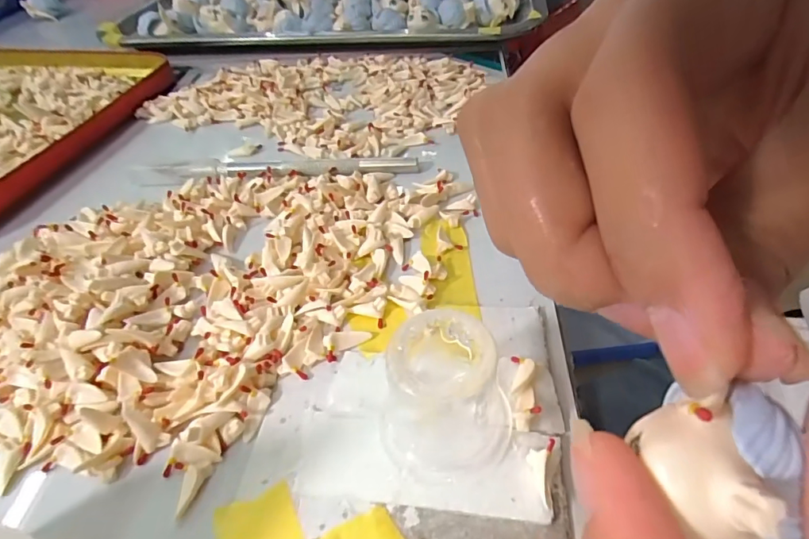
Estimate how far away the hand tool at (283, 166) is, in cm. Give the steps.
Edges: (142, 168), (423, 164)
Actual span parallel to the image plane ≈ 14.3 cm
Apparent span = √((423 − 142)² + (168 − 164)²) = 281 px
Focal length ≈ 480 px
Distance = focal length × actual span / apparent span = 480 × 14.3 / 281 = 24.4 cm
